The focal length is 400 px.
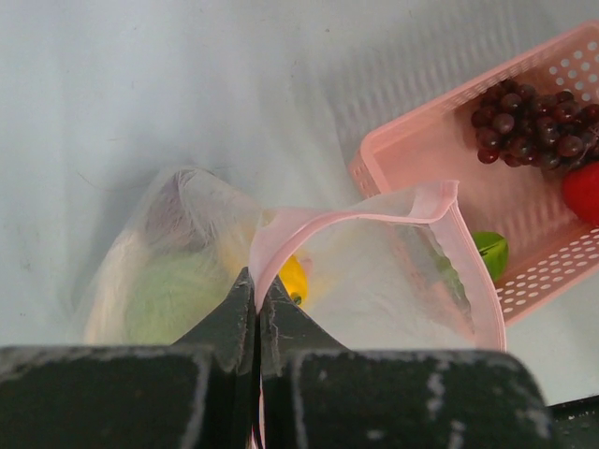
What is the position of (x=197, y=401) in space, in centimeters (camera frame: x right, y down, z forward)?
(-0.8, 1.4, 3.2)

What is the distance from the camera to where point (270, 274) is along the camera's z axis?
4.91 inches

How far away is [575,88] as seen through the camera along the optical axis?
1.553 feet

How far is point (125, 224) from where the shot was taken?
39.2 centimetres

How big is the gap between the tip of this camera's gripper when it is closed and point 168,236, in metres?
0.276

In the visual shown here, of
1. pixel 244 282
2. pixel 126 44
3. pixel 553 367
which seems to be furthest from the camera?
pixel 553 367

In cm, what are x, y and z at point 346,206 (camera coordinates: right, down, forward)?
(5.0, -2.0, 44.0)

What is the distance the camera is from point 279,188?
1.406 ft

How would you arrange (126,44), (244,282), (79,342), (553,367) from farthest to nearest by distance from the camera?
(553,367)
(126,44)
(79,342)
(244,282)

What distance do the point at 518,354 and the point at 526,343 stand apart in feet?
0.047

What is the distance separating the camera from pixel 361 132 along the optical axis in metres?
0.454

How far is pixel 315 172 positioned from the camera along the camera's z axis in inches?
17.25

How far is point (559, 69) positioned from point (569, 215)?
16.5 centimetres

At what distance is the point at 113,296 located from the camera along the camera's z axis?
0.375 meters

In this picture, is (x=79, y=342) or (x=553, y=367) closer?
(x=79, y=342)

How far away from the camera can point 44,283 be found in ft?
1.224

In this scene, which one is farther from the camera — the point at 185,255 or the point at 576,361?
the point at 576,361

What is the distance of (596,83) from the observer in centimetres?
45.3

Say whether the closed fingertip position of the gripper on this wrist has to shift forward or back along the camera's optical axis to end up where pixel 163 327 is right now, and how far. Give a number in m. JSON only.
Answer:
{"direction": "forward", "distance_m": 0.234}

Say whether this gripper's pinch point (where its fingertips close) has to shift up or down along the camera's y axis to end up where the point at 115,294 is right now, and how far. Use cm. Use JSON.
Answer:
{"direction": "down", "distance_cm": 4.9}

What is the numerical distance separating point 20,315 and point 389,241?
14.89 inches

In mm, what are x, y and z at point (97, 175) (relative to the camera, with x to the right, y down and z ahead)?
(-207, -50, 396)

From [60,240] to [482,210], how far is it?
1.473 feet

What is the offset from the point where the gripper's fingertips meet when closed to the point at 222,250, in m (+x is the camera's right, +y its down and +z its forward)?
(-0.065, 0.007, 0.257)

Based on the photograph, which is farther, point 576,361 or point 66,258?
point 576,361

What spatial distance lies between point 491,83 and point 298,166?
21.8cm

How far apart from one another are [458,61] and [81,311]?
0.497 meters
